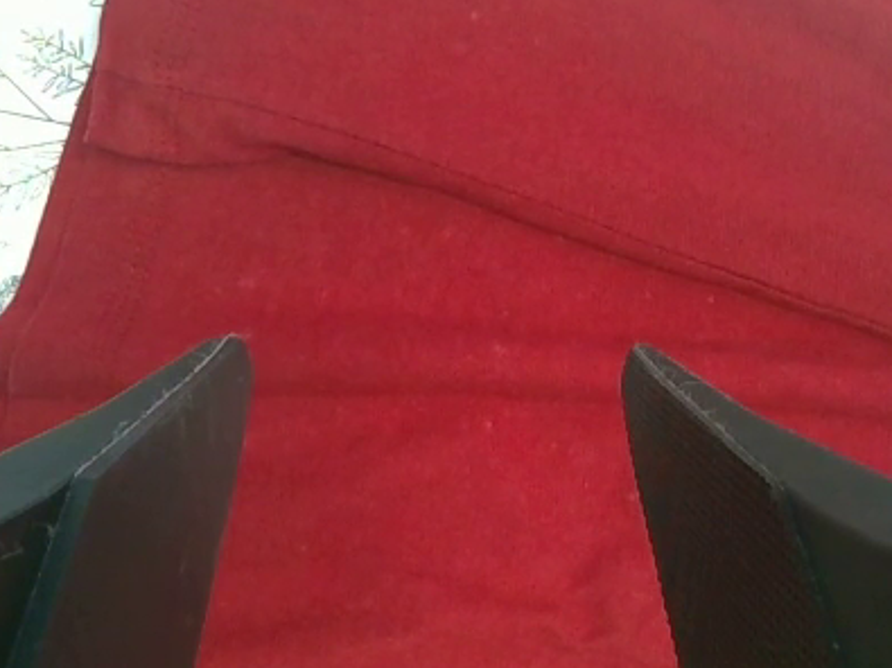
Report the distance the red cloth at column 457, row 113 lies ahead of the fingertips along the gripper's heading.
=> 11.1 cm.
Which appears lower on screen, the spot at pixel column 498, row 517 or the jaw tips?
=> The spot at pixel column 498, row 517.
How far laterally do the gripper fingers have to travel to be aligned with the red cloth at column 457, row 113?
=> Right by 0.7 cm.
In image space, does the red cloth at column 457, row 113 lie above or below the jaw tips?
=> Above.
